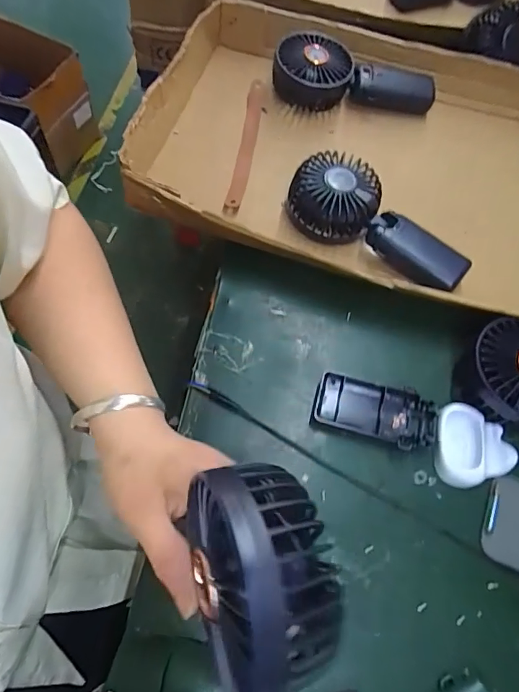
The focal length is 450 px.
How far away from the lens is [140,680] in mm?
284

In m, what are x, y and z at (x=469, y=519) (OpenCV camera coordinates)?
(0.159, 0.131, 0.347)

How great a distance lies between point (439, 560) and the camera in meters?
0.33

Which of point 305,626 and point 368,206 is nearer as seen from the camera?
point 305,626

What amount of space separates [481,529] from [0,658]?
13.23 inches

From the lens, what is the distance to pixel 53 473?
0.32 m

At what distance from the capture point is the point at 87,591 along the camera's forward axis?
371 millimetres

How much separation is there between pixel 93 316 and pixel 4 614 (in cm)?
19.3

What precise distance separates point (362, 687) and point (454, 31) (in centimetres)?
66.7

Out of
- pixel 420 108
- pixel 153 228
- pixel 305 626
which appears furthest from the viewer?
pixel 153 228

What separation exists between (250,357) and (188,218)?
14.2 centimetres

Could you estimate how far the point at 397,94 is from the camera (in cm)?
50.6

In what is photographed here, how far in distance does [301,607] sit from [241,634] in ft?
0.09

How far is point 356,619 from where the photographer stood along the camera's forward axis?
1.014ft

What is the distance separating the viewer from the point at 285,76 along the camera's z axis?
490 mm

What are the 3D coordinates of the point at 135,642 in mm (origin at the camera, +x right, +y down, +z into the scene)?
(-81, 195, 295)

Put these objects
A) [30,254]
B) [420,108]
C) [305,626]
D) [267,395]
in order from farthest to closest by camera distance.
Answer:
1. [420,108]
2. [267,395]
3. [30,254]
4. [305,626]

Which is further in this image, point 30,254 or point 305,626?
point 30,254

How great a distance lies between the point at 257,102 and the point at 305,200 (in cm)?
17.5

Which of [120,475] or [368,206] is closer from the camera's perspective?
[120,475]

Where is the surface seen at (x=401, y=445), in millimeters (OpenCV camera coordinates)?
(109, 76, 352)

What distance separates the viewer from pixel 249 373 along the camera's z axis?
0.39 meters

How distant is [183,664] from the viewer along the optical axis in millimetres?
291
